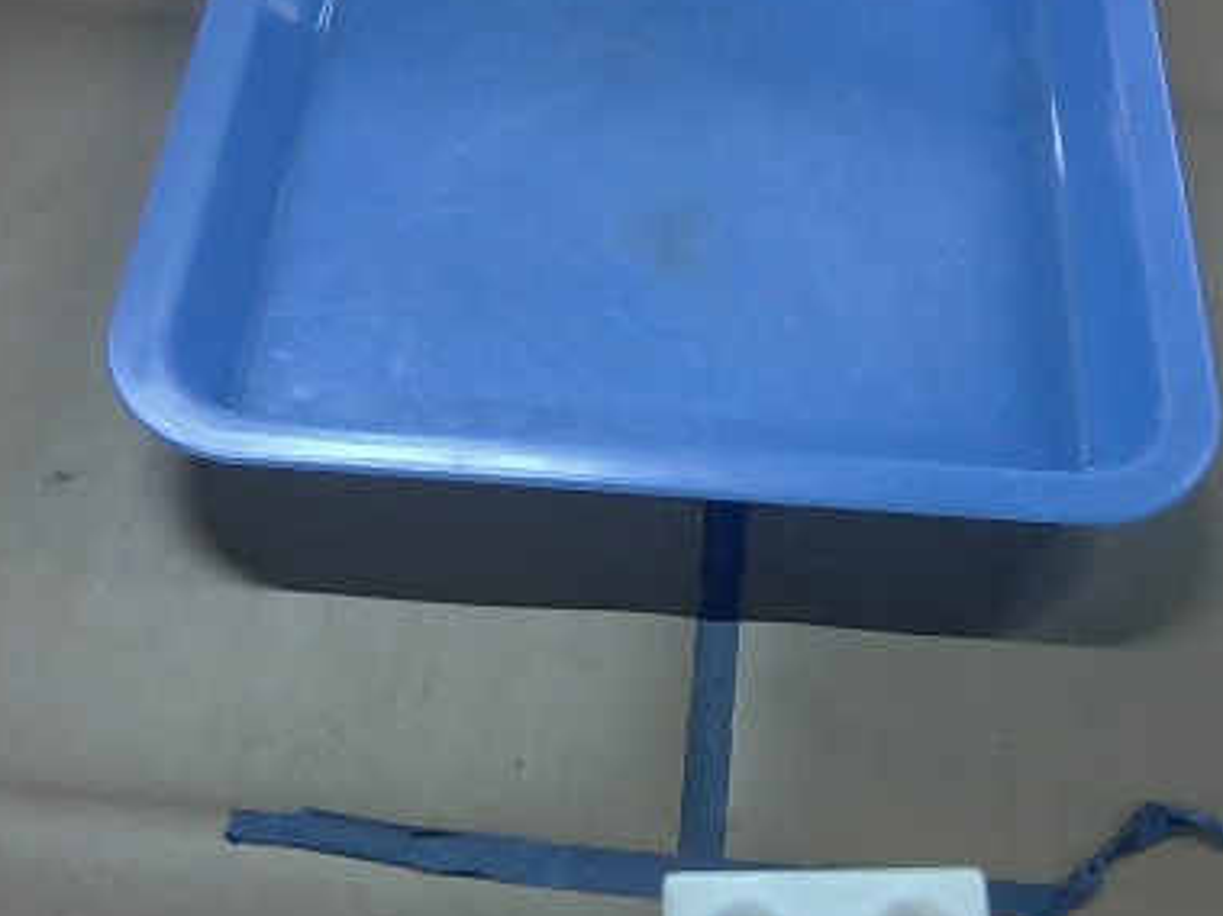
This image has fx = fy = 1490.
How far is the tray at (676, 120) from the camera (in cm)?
39.5
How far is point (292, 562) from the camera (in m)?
0.355
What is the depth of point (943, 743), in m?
0.343
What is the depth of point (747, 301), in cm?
40.5
